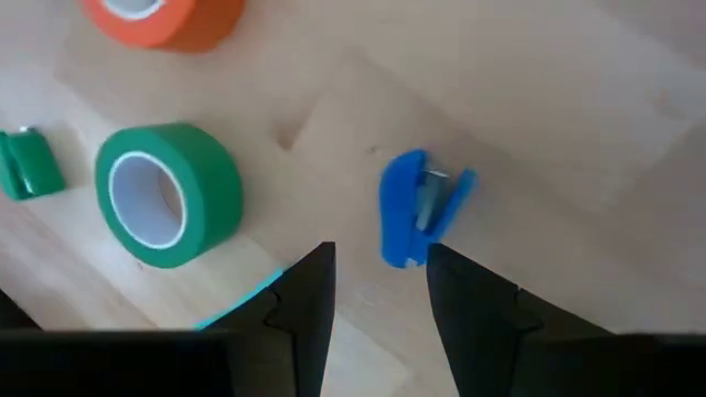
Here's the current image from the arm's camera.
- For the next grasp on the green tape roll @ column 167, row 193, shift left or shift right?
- Left.
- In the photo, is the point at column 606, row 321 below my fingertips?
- Yes.
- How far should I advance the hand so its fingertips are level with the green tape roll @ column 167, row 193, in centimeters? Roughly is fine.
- 6 cm.
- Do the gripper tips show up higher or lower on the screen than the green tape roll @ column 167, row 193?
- Lower.
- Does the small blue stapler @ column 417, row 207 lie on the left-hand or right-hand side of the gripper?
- Right.
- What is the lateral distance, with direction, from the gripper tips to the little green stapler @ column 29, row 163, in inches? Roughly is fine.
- Left by 7 in.
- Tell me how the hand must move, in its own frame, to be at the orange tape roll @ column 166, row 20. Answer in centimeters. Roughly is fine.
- Left by 7 cm / up by 7 cm / forward by 4 cm.
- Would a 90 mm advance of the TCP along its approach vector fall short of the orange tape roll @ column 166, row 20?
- No.
